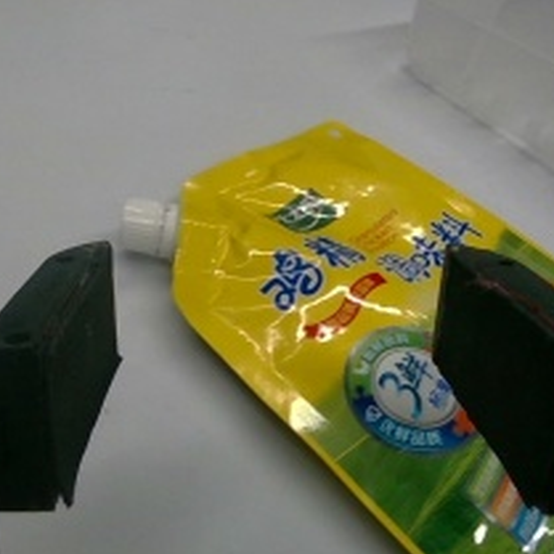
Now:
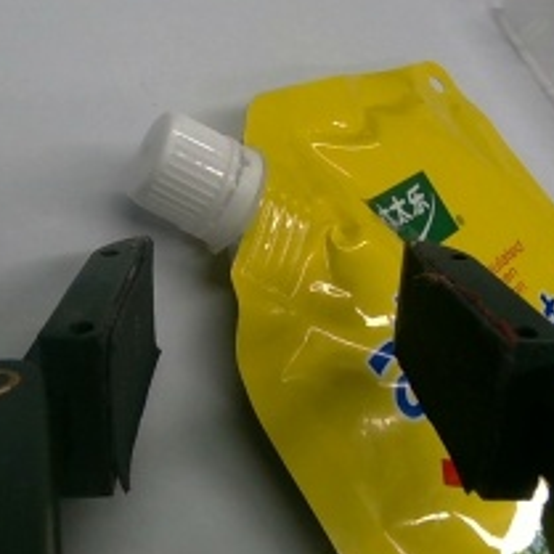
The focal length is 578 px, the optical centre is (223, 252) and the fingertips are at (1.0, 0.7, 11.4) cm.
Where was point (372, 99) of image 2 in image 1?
[278, 156]
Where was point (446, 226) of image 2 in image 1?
[331, 215]
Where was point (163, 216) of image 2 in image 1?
[131, 252]
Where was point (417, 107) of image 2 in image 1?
[314, 152]
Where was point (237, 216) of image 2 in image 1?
[166, 239]
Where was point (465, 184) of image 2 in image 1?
[348, 188]
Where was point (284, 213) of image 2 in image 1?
[196, 232]
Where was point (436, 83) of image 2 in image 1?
[334, 132]
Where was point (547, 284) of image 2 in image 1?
[418, 230]
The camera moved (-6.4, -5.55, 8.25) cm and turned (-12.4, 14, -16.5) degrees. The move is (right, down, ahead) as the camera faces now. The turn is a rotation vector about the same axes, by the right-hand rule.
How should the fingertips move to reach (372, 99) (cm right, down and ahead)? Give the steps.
In image 1: (278, 156)
Lens distortion: small
Corrected for the turn = (278, 156) rotated by (12.4, -14, 16.5) degrees = (182, 22)
Parallax in x = 182 - 372 = -190 px
Pixels from centre = 182 - 223 = -41 px
Depth = (focal length * move right - pixels from centre * move ahead) / parallax = (578 * (-6.4) - (-41) * 8.25) / (-190) = (-3699.2 - (-338.25)) / (-190) = -3360.95 / (-190) = 17.7 cm
Right of the camera = (x - centre x) * depth / focal length = (372 - 223) * 17.7 / 578 = 4.6 cm
Down from the camera = (y - centre y) * depth / focal length = (99 - 252) * 17.7 / 578 = -4.7 cm
From the fingertips = (right, down, depth) - fingertips = (4.6, -4.7, 17.7) - (1.0, 0.7, 11.4) = (3.6, -5.4, 6.3) cm
Between the fingers? no
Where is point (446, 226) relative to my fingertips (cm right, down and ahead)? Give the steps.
In image 1: (331, 215)
Lens distortion: small
Corrected for the turn = (331, 215) rotated by (12.4, -14, 16.5) degrees = (216, 101)
Parallax in x = 216 - 446 = -230 px
Pixels from centre = 216 - 223 = -7 px
Depth = (focal length * move right - pixels from centre * move ahead) / parallax = (578 * (-6.4) - (-7) * 8.25) / (-230) = (-3699.2 - (-57.75)) / (-230) = -3641.45 / (-230) = 15.8 cm
Right of the camera = (x - centre x) * depth / focal length = (446 - 223) * 15.8 / 578 = 6.1 cm
Down from the camera = (y - centre y) * depth / focal length = (226 - 252) * 15.8 / 578 = -0.7 cm
From the fingertips = (right, down, depth) - fingertips = (6.1, -0.7, 15.8) - (1.0, 0.7, 11.4) = (5.1, -1.4, 4.4) cm
Between the fingers? no
